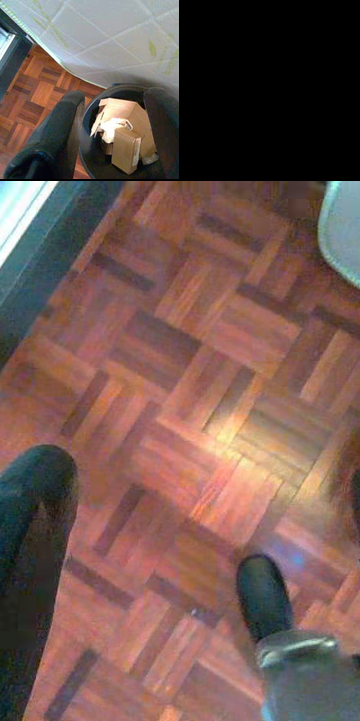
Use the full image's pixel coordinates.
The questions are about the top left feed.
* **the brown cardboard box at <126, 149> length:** 127mm
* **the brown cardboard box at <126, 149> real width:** 86mm
